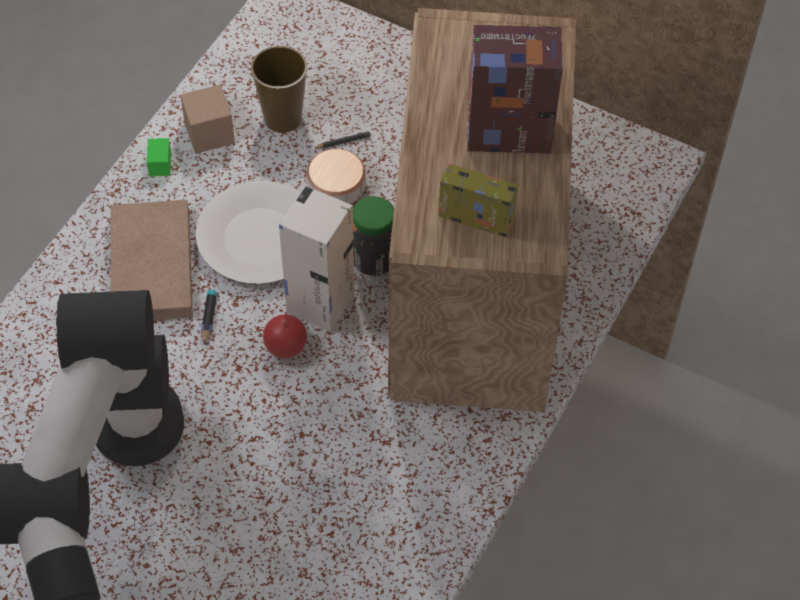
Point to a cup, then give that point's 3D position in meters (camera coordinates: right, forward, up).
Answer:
[280, 86], at (-0.178, 2.447, 0.317)

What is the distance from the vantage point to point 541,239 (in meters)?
1.950

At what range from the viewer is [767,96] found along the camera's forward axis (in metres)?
3.377

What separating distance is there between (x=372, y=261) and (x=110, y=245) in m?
0.368

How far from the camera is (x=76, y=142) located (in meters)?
3.292

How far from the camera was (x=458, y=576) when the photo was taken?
2059 mm

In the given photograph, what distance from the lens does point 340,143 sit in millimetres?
2432

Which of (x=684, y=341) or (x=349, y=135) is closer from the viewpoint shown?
(x=349, y=135)

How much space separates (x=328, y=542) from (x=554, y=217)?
503 mm

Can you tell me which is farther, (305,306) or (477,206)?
(305,306)

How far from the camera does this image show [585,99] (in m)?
2.582

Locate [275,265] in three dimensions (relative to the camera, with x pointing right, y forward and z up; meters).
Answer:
(-0.174, 2.307, 0.048)

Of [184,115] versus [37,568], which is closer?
[37,568]

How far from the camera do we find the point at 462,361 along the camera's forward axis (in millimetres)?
2100

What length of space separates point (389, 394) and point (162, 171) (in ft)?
1.621

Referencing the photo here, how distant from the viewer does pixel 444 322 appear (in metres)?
2.027

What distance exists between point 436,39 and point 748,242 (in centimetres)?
124.3

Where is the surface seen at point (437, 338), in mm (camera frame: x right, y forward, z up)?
(47, 2059, -48)
